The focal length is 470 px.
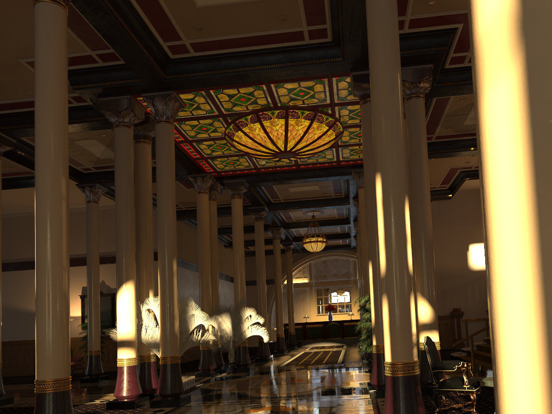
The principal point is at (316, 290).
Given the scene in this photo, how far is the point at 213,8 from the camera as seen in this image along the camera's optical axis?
7094 millimetres

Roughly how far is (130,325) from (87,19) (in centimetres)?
499

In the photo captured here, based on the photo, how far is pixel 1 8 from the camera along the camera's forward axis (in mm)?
6829

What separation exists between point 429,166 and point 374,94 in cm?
1074

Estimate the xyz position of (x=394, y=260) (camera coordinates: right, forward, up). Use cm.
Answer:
(86, 495, 32)

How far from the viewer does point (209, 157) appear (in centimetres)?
1316

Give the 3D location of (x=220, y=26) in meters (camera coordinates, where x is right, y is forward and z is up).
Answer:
(-1.54, 7.51, 4.24)

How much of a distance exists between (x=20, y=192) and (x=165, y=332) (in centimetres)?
1091

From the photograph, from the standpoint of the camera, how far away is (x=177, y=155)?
12506mm

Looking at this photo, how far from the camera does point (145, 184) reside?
978cm

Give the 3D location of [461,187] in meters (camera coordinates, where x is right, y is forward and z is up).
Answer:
(5.76, 18.39, 4.05)

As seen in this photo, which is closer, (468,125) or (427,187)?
(427,187)

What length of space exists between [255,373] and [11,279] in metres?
11.2

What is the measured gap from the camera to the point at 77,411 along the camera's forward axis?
8.62 meters

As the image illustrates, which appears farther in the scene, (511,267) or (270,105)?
(270,105)

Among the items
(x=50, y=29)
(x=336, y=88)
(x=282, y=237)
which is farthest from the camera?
(x=282, y=237)

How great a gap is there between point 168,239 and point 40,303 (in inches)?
145

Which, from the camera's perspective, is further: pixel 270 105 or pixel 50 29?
pixel 270 105

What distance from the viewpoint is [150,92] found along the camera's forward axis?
28.9 ft

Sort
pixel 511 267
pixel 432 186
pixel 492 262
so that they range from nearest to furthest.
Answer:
pixel 511 267
pixel 492 262
pixel 432 186

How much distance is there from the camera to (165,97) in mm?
8835

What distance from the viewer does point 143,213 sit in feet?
31.9

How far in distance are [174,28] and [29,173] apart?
28.5 feet
